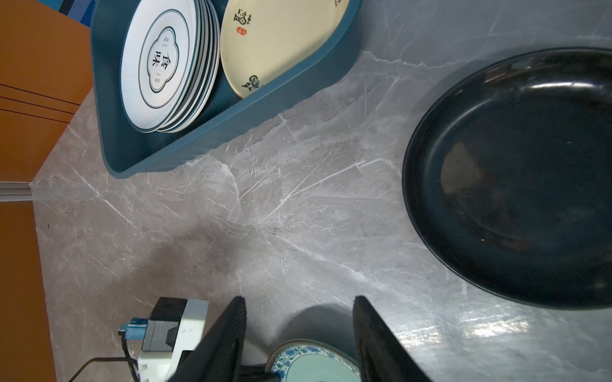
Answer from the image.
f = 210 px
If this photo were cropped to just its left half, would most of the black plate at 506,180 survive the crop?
no
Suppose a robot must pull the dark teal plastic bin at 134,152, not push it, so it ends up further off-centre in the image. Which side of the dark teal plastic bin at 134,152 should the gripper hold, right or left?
left
